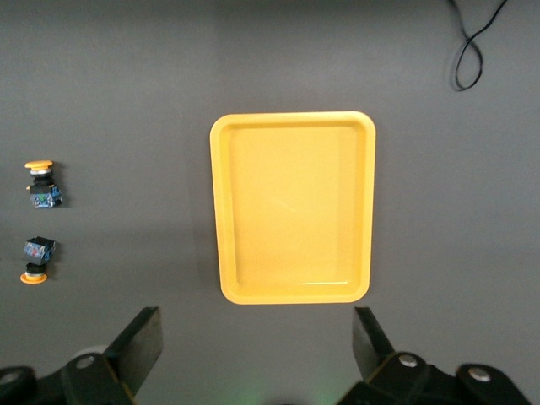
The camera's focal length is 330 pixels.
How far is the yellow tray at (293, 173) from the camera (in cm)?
57.8
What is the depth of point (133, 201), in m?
0.584
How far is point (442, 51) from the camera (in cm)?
51.3
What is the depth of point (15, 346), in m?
0.660
